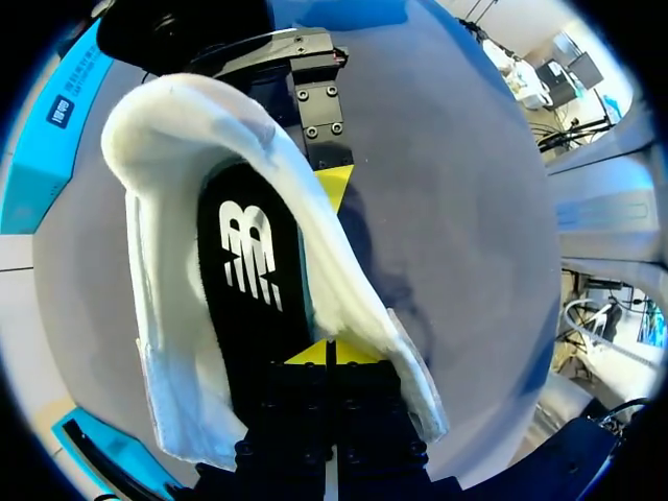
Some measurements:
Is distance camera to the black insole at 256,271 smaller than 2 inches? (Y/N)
N
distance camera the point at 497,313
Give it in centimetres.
Roughly 16.2 centimetres
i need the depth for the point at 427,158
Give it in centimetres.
Roughly 15.4 centimetres
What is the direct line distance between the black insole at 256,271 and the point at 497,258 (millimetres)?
Roughly 197 millimetres
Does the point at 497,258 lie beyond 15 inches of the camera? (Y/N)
N
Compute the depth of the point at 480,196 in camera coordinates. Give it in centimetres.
Roughly 15.8 centimetres
